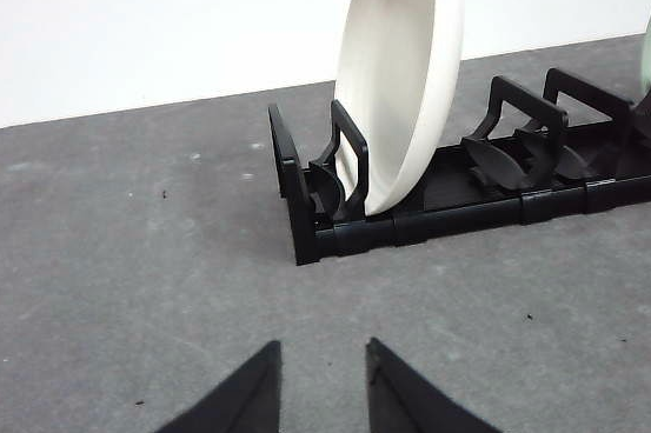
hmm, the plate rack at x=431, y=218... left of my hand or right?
Right.
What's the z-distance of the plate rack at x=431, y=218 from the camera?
37.0 centimetres.
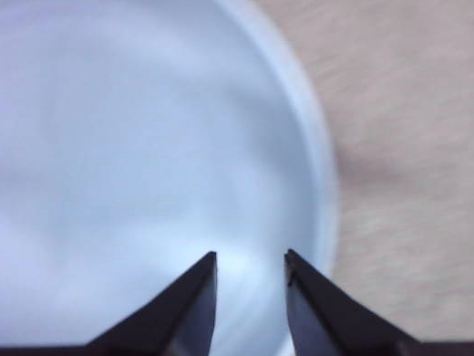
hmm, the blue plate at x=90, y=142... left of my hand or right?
Left.
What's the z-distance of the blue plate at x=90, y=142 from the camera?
16.6 centimetres.
